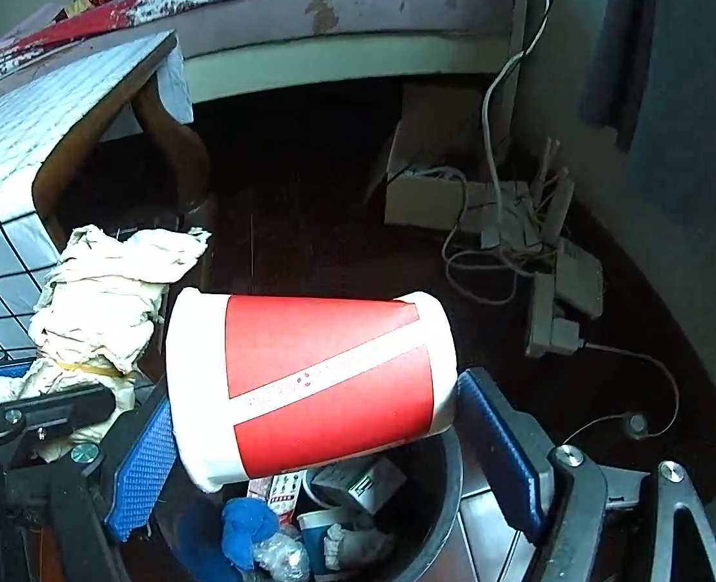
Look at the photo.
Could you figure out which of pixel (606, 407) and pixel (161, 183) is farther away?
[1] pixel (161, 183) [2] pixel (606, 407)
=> 1
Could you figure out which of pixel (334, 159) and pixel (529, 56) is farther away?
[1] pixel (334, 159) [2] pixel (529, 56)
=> 1
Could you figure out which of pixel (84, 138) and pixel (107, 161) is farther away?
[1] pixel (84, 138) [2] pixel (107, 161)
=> 2
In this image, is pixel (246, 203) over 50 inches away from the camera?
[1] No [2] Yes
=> 1
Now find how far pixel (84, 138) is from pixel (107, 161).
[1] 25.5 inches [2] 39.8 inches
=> 1
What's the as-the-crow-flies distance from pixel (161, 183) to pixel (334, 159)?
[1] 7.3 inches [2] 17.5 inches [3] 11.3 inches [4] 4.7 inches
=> 2
